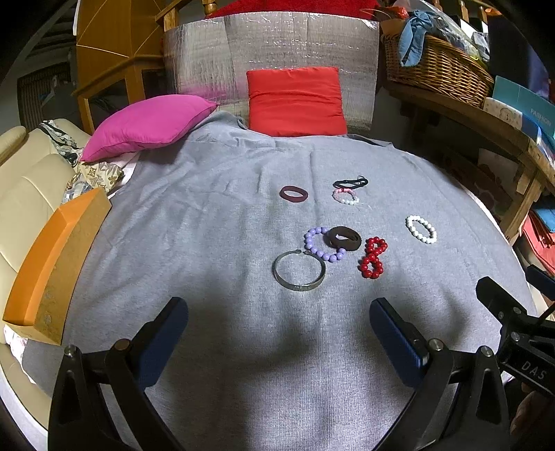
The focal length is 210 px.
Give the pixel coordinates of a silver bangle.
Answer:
(299,271)

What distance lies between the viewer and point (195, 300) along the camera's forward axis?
232 millimetres

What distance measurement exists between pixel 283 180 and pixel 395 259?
26.0 centimetres

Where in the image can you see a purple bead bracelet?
(321, 245)

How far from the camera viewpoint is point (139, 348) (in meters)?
0.061

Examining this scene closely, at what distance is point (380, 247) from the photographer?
264 millimetres

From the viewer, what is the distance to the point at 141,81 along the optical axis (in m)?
0.585

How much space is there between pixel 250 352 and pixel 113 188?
64.5 centimetres

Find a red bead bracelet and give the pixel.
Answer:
(374, 257)

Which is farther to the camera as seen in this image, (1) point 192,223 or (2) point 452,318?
(1) point 192,223

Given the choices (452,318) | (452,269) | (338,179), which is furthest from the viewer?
(338,179)

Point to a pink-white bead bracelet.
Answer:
(345, 197)

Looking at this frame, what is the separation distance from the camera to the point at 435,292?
21.5cm

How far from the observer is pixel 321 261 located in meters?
0.264

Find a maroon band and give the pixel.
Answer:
(293, 193)

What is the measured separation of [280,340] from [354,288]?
103mm

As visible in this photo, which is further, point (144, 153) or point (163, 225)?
point (144, 153)

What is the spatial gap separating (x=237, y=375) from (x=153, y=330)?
135 mm

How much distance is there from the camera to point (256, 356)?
0.609 feet

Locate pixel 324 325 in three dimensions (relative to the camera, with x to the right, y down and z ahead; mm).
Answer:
(48, 89, 202)

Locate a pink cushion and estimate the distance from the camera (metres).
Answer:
(149, 123), 0.429 metres

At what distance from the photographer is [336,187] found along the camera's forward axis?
15.60 inches

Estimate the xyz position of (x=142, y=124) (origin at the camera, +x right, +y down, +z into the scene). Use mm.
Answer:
(-358, -301, 423)
